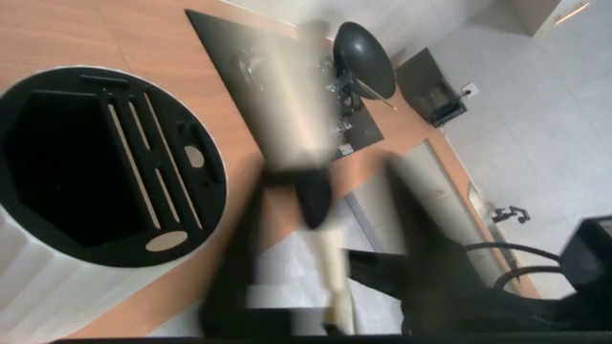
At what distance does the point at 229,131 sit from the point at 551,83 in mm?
1845

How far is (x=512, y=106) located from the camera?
1743 mm

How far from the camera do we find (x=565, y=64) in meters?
1.597

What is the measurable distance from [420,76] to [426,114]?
21.1 cm

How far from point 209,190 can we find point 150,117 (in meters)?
0.064

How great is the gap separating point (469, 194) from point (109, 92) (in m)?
1.891

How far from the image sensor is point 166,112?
22.3 centimetres

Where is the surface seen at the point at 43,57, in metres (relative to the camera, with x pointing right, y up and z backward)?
(-0.326, 0.150, -0.384)

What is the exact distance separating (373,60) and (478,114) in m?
1.088

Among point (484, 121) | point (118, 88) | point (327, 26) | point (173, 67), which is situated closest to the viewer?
point (118, 88)

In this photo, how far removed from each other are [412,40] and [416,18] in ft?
0.819

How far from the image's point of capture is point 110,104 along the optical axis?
19.9 centimetres

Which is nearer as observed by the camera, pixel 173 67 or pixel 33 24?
pixel 33 24

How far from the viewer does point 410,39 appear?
1590mm

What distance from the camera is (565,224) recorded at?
5.610 ft

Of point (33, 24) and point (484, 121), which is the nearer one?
point (33, 24)

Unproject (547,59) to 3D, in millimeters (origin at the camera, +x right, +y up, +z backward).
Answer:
(1284, 627, -1630)

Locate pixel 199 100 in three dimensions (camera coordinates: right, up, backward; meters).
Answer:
(-0.190, 0.138, -0.559)

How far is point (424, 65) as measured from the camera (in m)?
1.657

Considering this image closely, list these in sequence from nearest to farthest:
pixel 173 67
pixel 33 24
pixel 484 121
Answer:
pixel 33 24 < pixel 173 67 < pixel 484 121

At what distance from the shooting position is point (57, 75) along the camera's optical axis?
0.590 ft

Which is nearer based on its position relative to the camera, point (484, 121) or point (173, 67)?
point (173, 67)

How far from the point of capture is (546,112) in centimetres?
167.3
